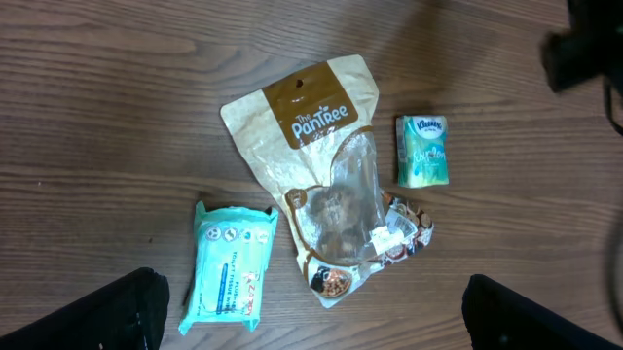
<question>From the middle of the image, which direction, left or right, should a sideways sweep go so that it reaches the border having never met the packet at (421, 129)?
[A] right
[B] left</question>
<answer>[B] left</answer>
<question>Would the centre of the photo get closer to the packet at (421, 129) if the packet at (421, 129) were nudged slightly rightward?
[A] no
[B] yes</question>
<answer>[A] no</answer>
